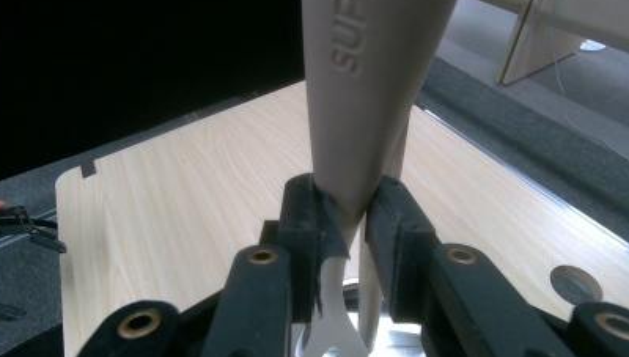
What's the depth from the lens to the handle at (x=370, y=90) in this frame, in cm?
6.7 centimetres.

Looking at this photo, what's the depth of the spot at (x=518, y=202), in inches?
18.4 inches from the camera.

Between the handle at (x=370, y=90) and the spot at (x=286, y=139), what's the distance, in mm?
Looks like 519 millimetres.

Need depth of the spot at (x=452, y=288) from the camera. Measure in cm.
I'd say 6.2 centimetres.

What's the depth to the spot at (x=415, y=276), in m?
Approximately 0.077 metres.

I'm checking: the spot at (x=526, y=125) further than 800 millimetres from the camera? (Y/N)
Y

